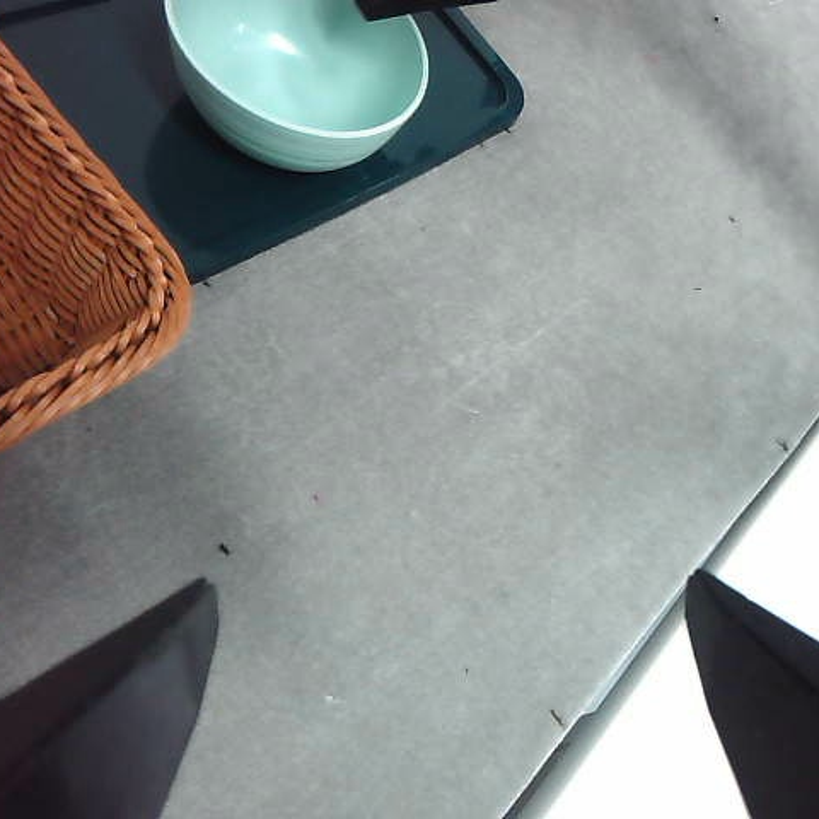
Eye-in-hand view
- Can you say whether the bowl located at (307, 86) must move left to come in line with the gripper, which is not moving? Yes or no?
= no
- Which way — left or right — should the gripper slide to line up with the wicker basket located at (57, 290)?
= left
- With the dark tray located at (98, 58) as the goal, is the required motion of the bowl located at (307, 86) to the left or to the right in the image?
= left
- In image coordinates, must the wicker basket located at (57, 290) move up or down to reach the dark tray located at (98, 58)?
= up
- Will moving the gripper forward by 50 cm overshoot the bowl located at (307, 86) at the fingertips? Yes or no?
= yes
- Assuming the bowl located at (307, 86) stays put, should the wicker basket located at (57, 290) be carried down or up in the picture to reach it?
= up
